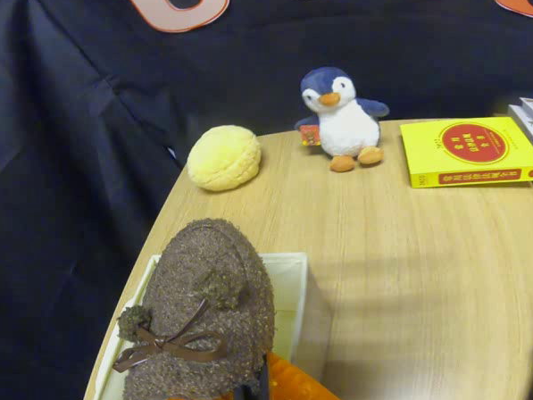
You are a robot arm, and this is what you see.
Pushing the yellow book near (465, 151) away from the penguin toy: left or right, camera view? right
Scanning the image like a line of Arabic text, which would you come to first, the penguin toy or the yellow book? the yellow book
